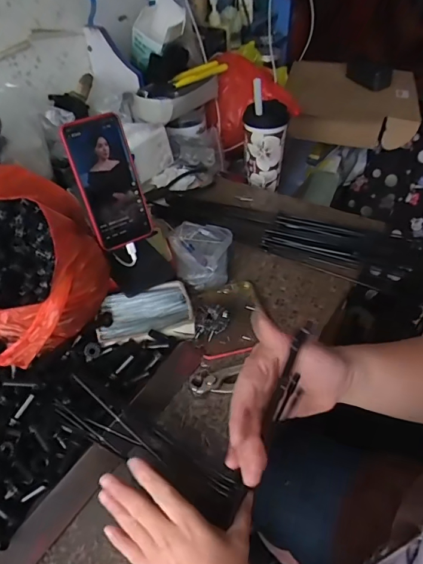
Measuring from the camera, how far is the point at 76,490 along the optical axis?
0.427 metres

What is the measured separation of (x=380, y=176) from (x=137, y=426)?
3.933ft

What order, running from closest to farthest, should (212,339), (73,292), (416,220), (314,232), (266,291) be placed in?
(73,292)
(212,339)
(266,291)
(314,232)
(416,220)

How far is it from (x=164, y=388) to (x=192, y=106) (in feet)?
2.062

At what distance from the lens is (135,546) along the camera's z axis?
0.377m

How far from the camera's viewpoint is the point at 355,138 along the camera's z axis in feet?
3.522

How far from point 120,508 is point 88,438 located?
8.6 cm

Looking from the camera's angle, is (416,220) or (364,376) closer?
(364,376)

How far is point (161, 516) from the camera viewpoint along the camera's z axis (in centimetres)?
36.7

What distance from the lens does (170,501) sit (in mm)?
368

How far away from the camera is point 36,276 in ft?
1.695

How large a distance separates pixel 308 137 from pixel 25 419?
91.5cm

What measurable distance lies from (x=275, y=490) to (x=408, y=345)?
34.7 cm

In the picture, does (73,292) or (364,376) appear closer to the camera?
(364,376)

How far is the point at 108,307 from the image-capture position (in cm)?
57.3

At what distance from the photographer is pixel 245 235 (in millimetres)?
715

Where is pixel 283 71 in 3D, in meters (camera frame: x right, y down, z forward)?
(0.194, -0.565, 1.119)

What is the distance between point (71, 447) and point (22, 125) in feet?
1.703

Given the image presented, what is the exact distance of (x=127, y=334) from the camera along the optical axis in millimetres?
537

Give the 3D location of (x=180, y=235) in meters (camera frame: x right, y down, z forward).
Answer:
(-0.051, -0.078, 0.687)

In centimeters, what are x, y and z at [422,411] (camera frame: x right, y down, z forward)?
(19.0, 11.7, 37.4)

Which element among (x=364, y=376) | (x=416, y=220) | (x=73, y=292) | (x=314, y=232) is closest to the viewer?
(x=364, y=376)

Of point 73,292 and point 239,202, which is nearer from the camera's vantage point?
point 73,292
